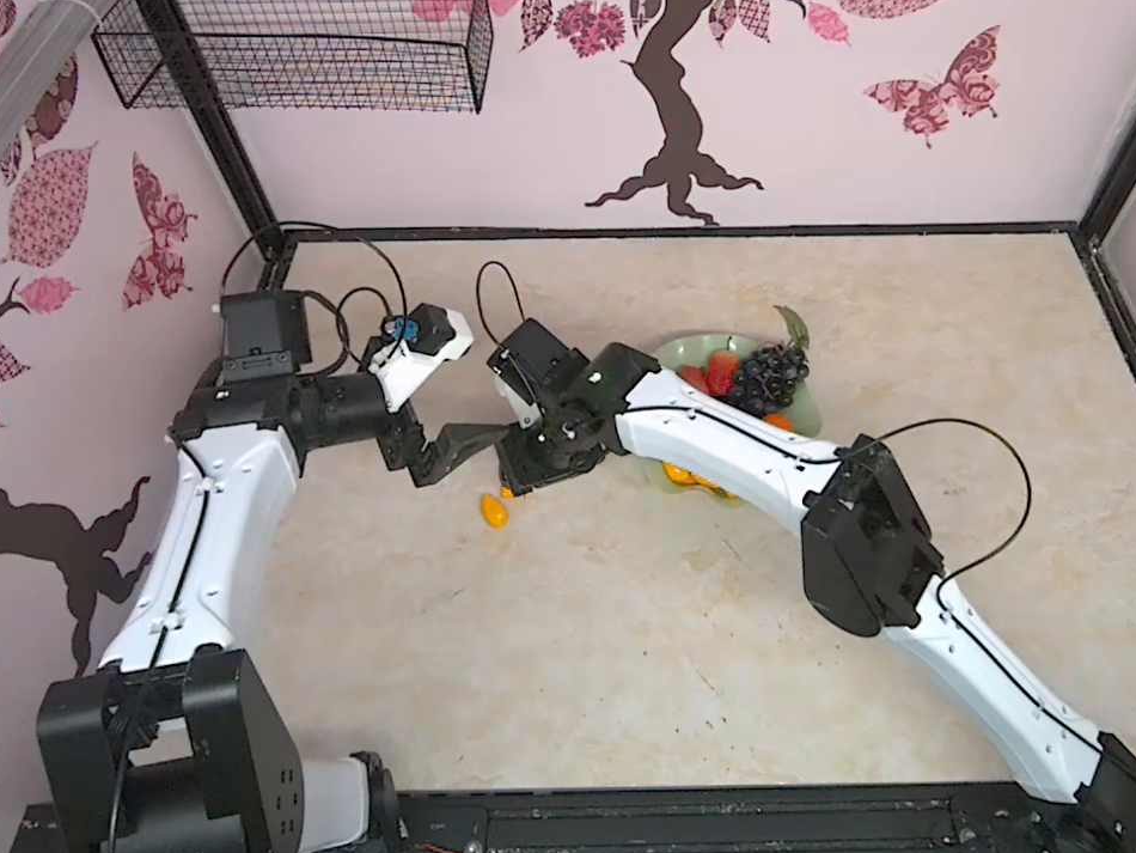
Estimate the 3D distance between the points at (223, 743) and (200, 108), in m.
0.852
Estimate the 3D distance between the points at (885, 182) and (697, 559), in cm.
61.6
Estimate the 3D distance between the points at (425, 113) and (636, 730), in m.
0.644
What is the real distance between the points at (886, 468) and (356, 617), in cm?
57.9
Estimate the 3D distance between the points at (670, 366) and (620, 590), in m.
0.262
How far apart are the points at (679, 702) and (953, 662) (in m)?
0.300
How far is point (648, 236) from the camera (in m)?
1.241
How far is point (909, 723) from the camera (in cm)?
82.8
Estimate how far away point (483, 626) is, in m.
0.891
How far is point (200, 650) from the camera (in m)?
0.431
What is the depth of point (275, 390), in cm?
59.6
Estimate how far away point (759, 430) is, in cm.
66.0
